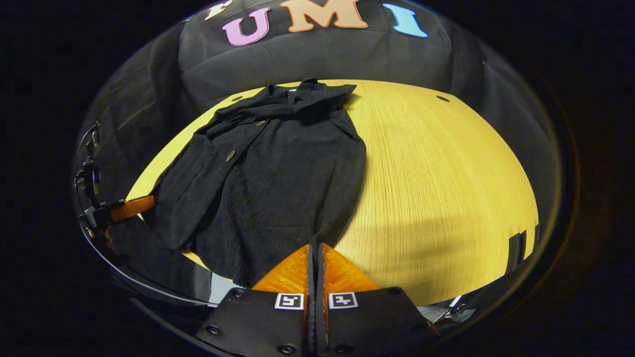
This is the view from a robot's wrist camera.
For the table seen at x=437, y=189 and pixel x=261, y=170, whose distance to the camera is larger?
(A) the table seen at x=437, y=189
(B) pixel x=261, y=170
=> (B)
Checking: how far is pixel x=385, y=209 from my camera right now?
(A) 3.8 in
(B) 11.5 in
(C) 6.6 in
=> (C)
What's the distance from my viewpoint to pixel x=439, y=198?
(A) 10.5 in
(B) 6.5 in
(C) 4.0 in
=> (B)
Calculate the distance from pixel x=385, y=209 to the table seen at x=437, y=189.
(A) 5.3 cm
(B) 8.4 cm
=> (B)
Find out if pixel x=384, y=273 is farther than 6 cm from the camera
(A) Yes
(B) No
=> (A)
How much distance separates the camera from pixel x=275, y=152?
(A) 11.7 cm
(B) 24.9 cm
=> (B)
